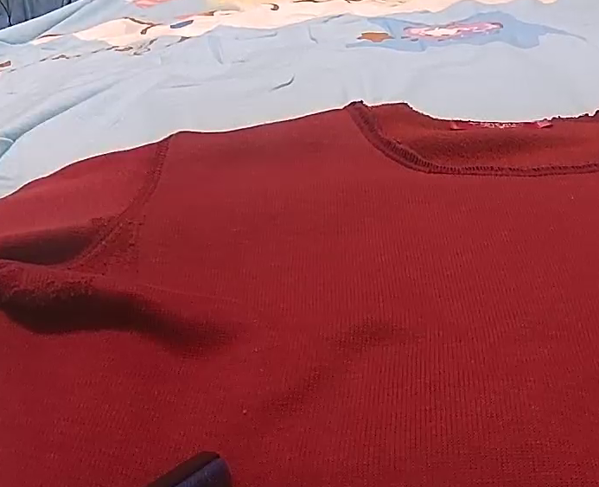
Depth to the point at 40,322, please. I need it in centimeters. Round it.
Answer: 20
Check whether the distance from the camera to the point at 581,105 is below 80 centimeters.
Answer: Yes.
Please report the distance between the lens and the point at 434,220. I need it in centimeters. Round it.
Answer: 25
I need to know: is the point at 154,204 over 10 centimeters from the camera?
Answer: Yes.
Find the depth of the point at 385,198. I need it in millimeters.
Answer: 267
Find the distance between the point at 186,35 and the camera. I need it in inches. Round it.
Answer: 37
